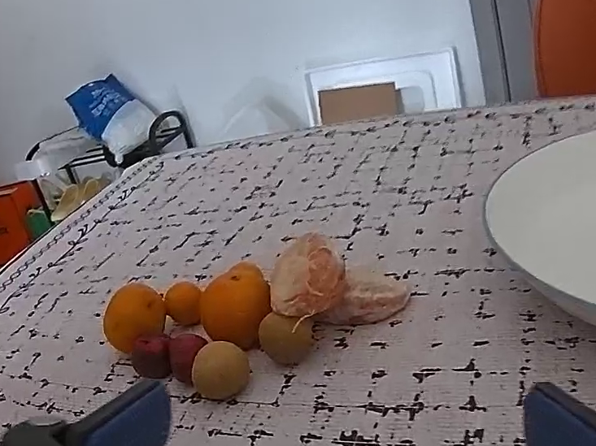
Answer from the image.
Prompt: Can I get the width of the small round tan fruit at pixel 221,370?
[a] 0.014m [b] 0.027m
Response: b

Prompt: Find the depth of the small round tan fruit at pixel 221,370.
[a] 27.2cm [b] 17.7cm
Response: a

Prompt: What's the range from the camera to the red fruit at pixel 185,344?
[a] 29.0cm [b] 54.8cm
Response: a

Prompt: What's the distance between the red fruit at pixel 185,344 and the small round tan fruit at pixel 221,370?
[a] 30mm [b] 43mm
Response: a

